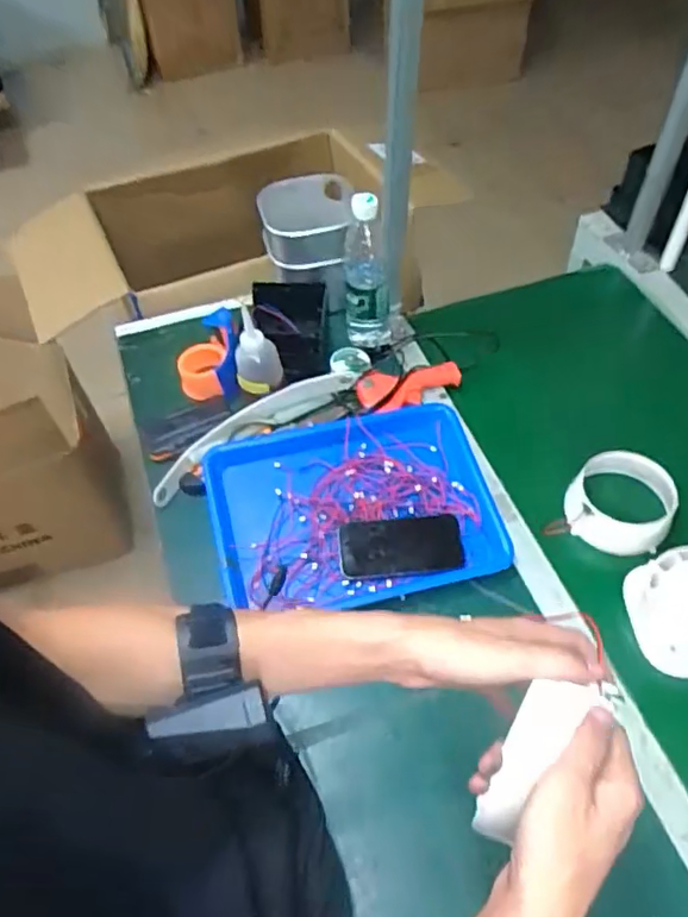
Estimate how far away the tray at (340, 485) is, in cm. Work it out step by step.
Edge pixels: (214, 542), (489, 487)
Real span ~ 34.5 cm
Apparent span = sqrt((489 - 214)**2 + (542 - 487)**2) = 280 px
Focal length ~ 660 px
Distance from the camera = focal length * real span / apparent span = 660 * 34.5 / 280 = 81.3 cm
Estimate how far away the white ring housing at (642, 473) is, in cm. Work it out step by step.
Edge pixels: (563, 503), (679, 503)
Real span ~ 14.3 cm
Apparent span = 679 - 563 = 116 px
Distance from the camera = focal length * real span / apparent span = 660 * 14.3 / 116 = 81.4 cm
